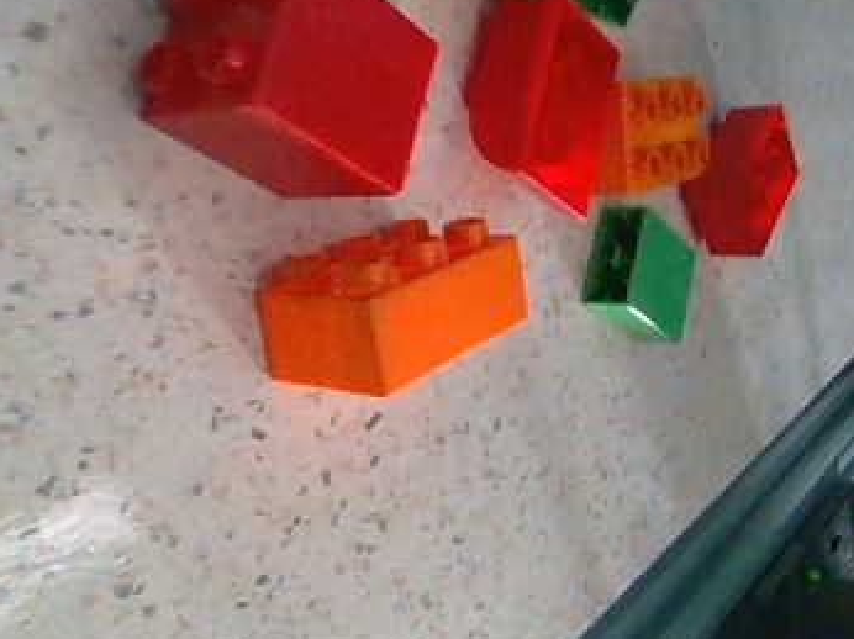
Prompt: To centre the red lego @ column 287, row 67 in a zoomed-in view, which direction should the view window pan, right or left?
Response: left

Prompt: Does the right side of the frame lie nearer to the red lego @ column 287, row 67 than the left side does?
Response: no

